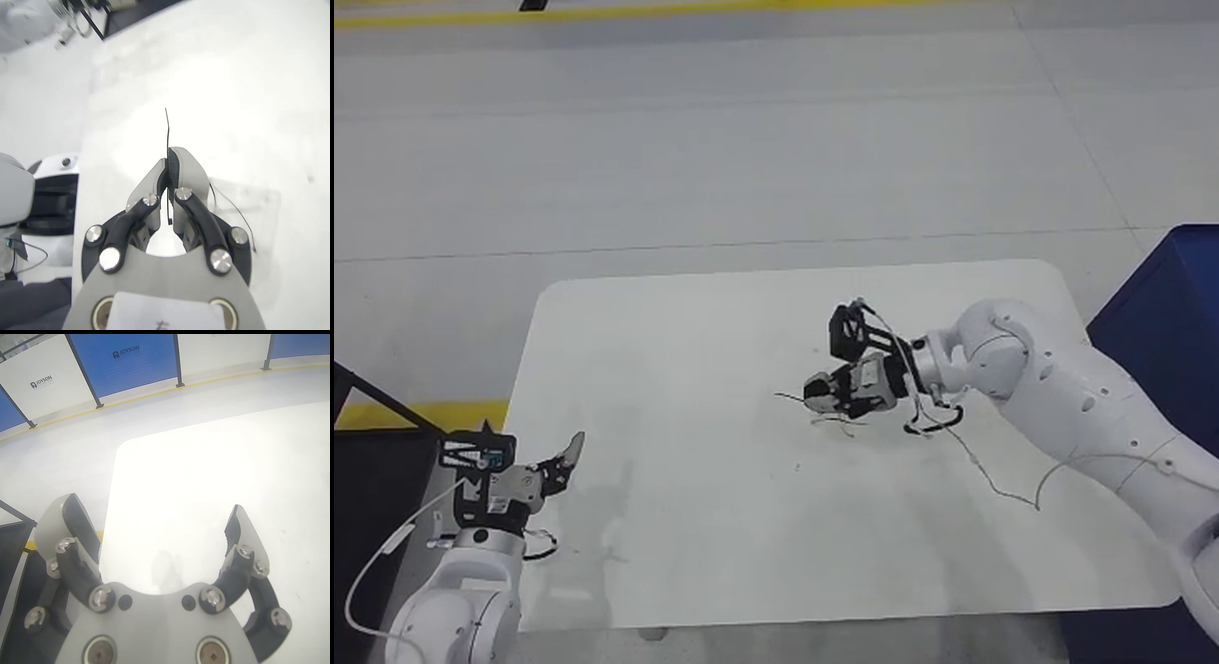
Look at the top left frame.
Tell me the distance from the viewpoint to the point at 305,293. Roughly 6.5 inches from the viewpoint.
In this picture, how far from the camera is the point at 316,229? I'd say 7.0 inches.
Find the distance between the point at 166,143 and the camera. It's 11.0 inches away.
